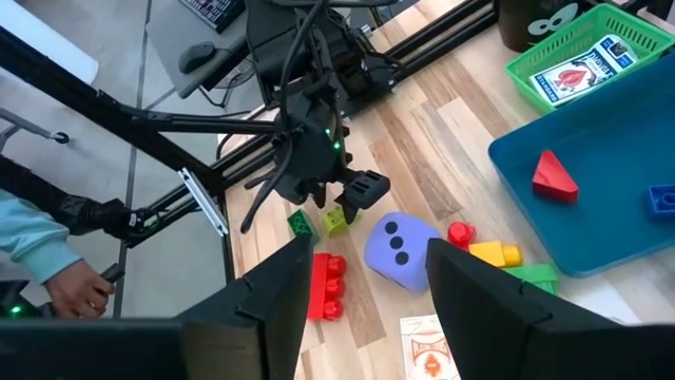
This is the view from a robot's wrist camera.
> What distance lies between the purple dice and the tips of the gripper? Round it. Tell me briefly.
13 inches.
